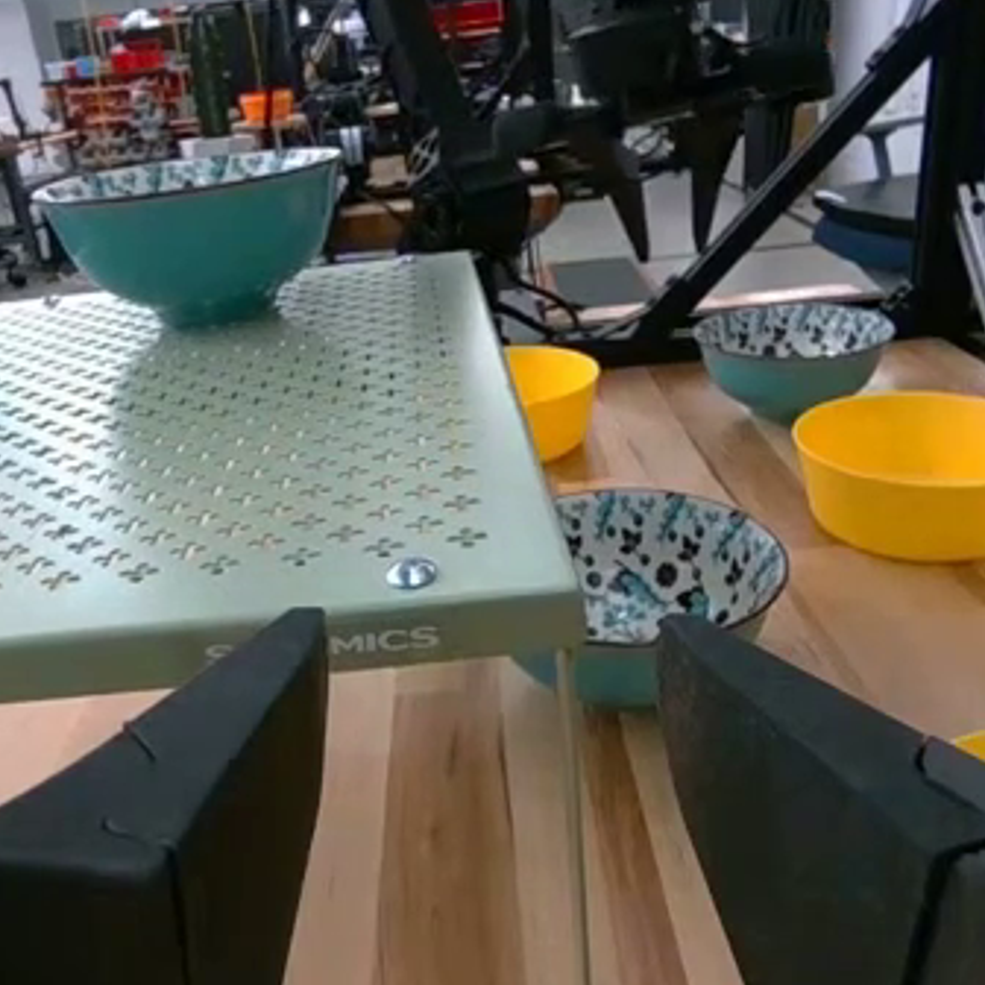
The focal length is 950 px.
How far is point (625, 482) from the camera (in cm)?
56.8
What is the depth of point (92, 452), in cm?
25.7
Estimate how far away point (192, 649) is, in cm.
17.2
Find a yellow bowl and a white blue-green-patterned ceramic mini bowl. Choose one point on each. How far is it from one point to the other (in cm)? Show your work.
Yellow bowl: at (921, 508), depth ≈ 42.7 cm
White blue-green-patterned ceramic mini bowl: at (192, 235), depth ≈ 34.5 cm
Offset in the image plane ≈ 32.5 cm
Depth offset = 42.7 - 34.5 = 8.2 cm
Straight-line distance = √(offset in the image plane² + depth offset²) = √(32.5² + 8.2²) = 33.5 cm
